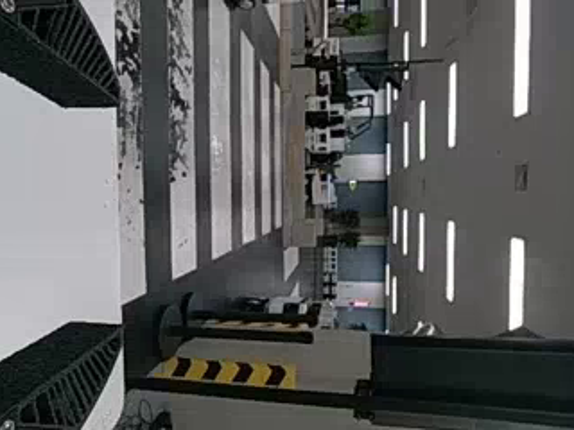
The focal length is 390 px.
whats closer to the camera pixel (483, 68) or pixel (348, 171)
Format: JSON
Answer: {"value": "pixel (483, 68)"}
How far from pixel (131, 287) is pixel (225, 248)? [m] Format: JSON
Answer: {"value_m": 1.56}
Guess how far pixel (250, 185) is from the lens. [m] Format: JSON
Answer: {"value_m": 4.36}
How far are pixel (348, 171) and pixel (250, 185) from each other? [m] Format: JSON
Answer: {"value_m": 8.66}
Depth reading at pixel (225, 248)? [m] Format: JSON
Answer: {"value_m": 3.48}
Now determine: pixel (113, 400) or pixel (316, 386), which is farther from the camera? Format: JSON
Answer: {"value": "pixel (316, 386)"}
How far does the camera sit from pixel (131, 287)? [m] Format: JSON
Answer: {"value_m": 1.94}
